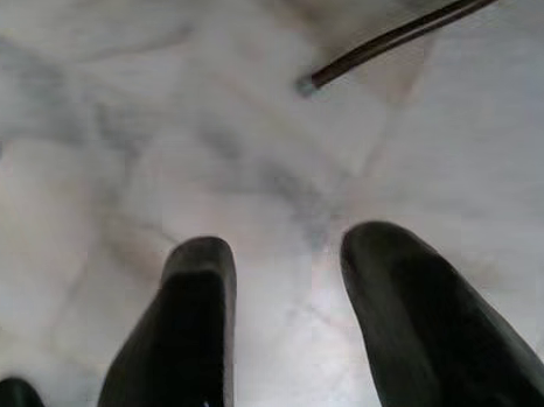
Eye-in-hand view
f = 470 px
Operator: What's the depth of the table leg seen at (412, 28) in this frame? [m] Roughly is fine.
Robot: 0.65 metres
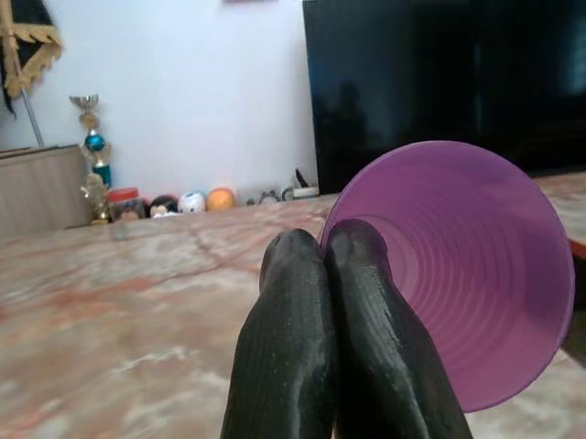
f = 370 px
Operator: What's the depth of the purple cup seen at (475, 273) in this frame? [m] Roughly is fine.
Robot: 0.14 metres
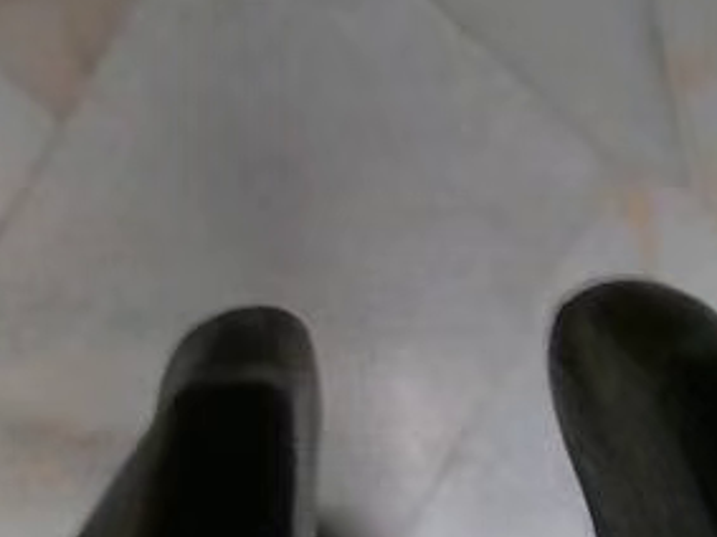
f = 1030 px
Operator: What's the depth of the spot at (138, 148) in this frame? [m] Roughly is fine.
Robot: 0.65 metres
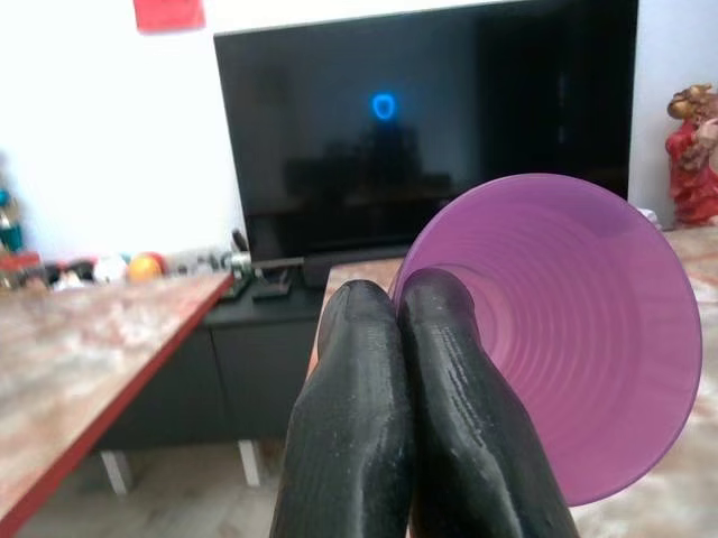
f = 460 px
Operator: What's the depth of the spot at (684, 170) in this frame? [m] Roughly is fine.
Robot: 1.16 metres
